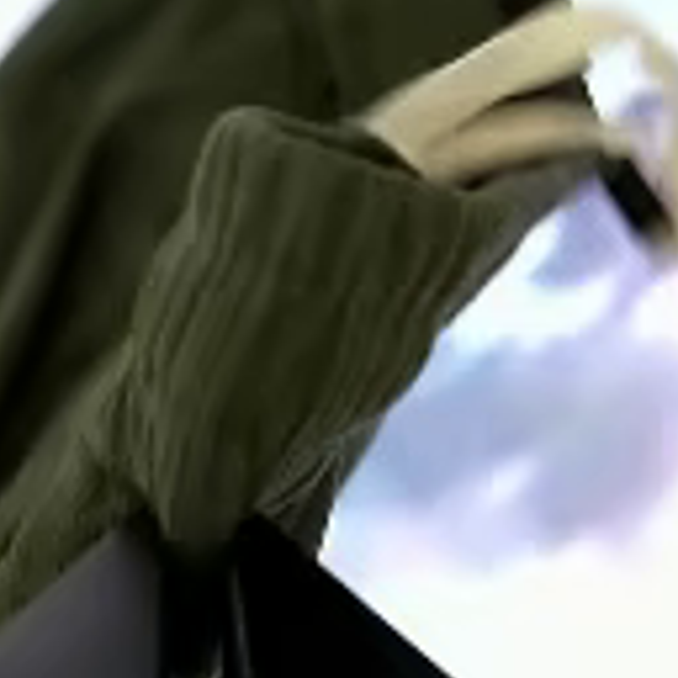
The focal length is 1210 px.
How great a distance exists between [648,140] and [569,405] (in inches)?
3.47

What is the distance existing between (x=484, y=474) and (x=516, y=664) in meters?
0.06

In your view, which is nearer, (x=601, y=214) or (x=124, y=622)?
(x=124, y=622)

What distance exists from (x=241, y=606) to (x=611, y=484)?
28.8 cm

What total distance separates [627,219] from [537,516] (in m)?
0.10

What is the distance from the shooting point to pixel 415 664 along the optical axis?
4.50 inches

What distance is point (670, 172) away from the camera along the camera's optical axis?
405 mm

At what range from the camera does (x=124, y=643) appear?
0.12 metres

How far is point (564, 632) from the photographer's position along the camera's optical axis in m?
0.40

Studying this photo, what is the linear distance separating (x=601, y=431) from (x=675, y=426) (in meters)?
0.02

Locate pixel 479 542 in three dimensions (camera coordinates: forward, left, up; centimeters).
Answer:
(41.6, -4.6, -6.8)

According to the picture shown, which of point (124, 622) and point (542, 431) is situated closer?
point (124, 622)

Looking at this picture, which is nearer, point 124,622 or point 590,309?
point 124,622

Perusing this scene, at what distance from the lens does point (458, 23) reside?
39.6 cm

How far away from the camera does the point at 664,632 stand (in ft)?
1.29

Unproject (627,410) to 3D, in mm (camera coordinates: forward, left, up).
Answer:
(404, -91, -23)

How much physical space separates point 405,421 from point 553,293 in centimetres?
6.6

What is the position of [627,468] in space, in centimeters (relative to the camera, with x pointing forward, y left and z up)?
(40.2, -9.0, -4.1)

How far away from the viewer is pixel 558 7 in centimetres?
40.7

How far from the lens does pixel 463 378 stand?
423 millimetres

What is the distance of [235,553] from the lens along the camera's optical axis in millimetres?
143
